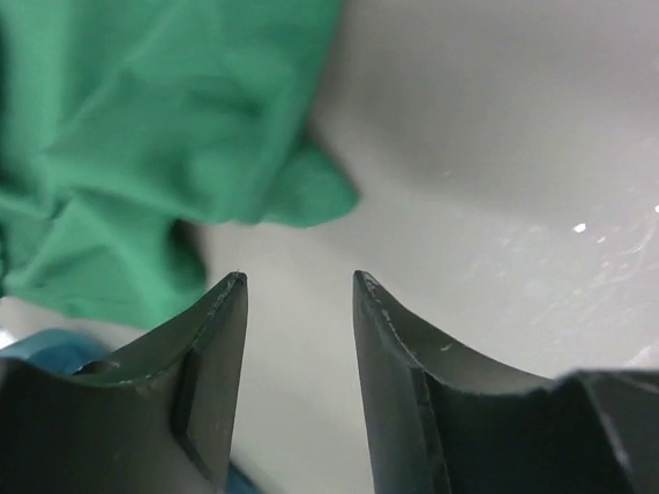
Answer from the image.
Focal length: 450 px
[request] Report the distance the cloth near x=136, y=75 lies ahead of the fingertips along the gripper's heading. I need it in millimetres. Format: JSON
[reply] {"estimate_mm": 102}
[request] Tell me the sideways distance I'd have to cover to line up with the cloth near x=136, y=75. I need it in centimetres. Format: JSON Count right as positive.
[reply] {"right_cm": -7.6}
